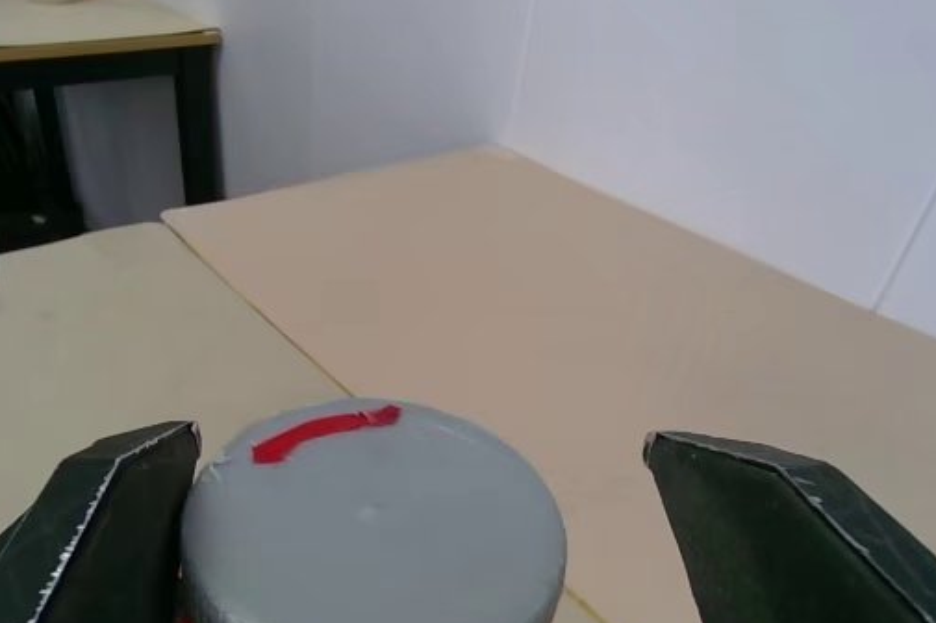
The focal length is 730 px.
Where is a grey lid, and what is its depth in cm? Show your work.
Location: (373, 575)
Opposite edges: (184, 562), (564, 562)
Span in pixels = 564 − 184 = 380 px
True span ≈ 4.2 cm
Distance from the camera = focal length × true span ÷ span in pixels = 730 × 4.2 ÷ 380 = 8.1 cm
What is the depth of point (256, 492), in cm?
8.0
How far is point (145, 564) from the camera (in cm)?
7.5
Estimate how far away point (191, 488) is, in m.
0.09
